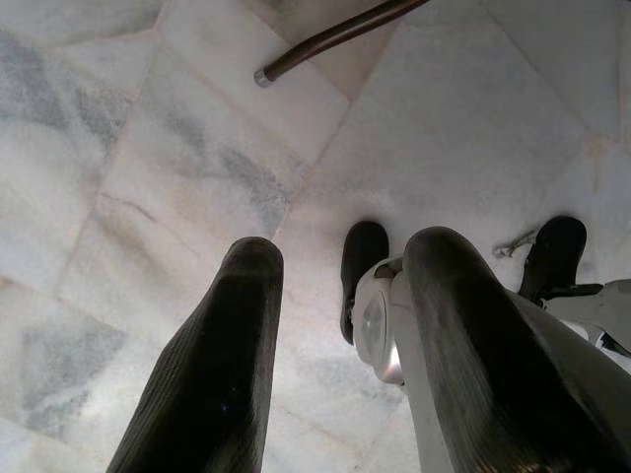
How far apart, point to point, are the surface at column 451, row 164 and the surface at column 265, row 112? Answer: 0.294 metres.
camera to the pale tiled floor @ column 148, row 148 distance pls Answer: 0.621 metres.
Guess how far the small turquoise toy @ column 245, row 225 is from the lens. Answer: Small turquoise toy not found.
